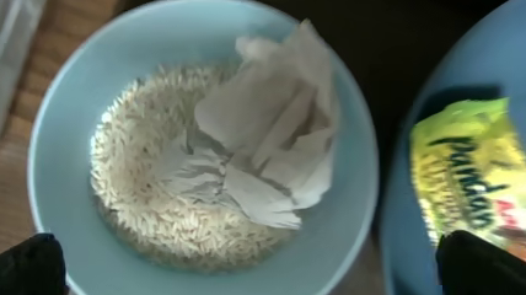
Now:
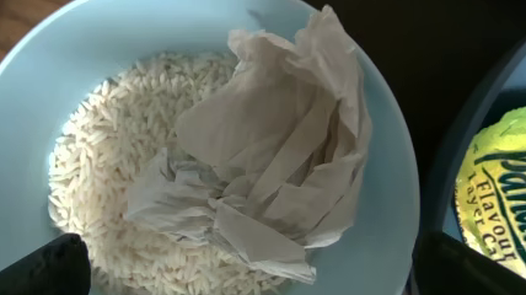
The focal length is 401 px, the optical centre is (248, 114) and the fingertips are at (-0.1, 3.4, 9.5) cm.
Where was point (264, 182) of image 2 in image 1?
[261, 151]
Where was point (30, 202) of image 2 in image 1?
[76, 176]
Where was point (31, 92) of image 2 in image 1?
[83, 88]
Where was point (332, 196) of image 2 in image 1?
[312, 159]
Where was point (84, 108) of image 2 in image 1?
[118, 102]
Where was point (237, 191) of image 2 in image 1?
[241, 159]
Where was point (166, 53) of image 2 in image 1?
[183, 59]
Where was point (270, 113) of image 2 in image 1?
[265, 100]
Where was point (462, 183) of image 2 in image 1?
[418, 161]
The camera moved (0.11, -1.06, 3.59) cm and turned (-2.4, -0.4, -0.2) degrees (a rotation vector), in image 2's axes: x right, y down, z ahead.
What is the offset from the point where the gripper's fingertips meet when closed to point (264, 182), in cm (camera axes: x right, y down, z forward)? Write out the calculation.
In image 1: (261, 151)
Lens distortion: small
With the camera's turn undone = (261, 151) rotated by (2.4, 0.4, 0.2) degrees = (264, 134)
Parallax in y = 134 - 182 = -48 px
Pixels from centre = 134 - 114 = 20 px
Depth = (focal length × move down - pixels from centre × move ahead) / parallax = (401 × (-1.06) - 20 × 3.59) / (-48) = (-425.06 - 71.8) / (-48) = -496.86 / (-48) = 10.4 cm
Right of the camera = (x - centre x) × depth / focal length = (264 - 248) × 10.4 / 401 = 0.4 cm
Down from the camera = (y - centre y) × depth / focal length = (182 - 114) × 10.4 / 401 = 1.8 cm
From the fingertips = (right, down, depth) - fingertips = (0.4, 1.8, 10.4) - (-0.1, 3.4, 9.5) = (0.5, -1.6, 0.9) cm
Is that point where the fingertips would close? maybe
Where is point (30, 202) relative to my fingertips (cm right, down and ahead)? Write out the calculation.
In image 1: (76, 176)
Lens distortion: small
With the camera's turn undone = (76, 176) rotated by (2.4, 0.4, 0.2) degrees = (80, 158)
Parallax in x = 80 - 30 = 50 px
Pixels from centre = 80 - 248 = -168 px
Depth = (focal length × move right - pixels from centre × move ahead) / parallax = (401 × 0.11 - (-168) × 3.59) / 50 = (44.11 - (-603.12)) / 50 = 647.23 / 50 = 12.9 cm
Right of the camera = (x - centre x) × depth / focal length = (30 - 248) × 12.9 / 401 = -7.0 cm
Down from the camera = (y - centre y) × depth / focal length = (202 - 114) × 12.9 / 401 = 2.8 cm
From the fingertips = (right, down, depth) - fingertips = (-7.0, 2.8, 12.9) - (-0.1, 3.4, 9.5) = (-6.9, -0.6, 3.4) cm
Is that point where the fingertips would close? no
